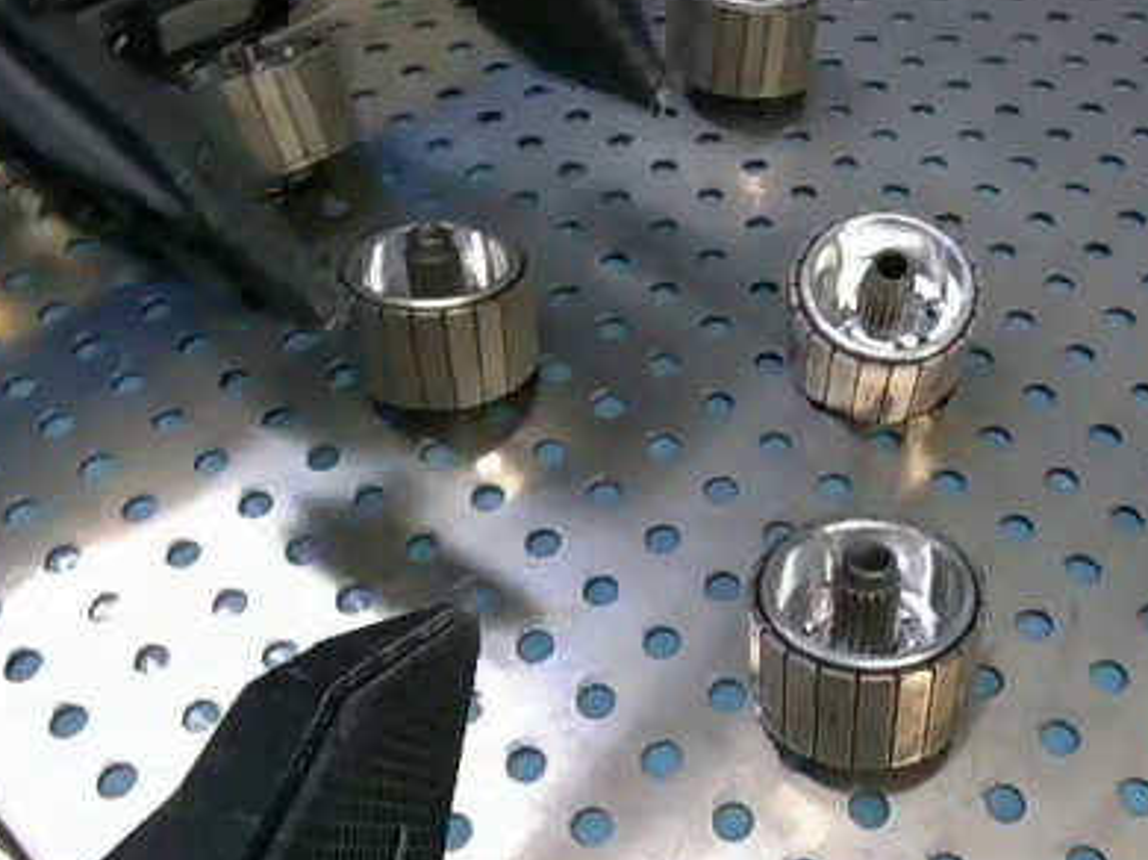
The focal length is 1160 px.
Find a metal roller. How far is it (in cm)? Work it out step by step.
Pixel: (861, 605)
Edge pixels: (865, 519), (865, 770)
Size in the image = 770 - 519 = 251 px
True size ~ 3.9 cm
Depth = focal length * true size / size in the image = 1160 * 3.9 / 251 = 18.0 cm
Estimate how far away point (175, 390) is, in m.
0.228
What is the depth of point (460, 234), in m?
0.224
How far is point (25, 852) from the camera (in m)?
0.169
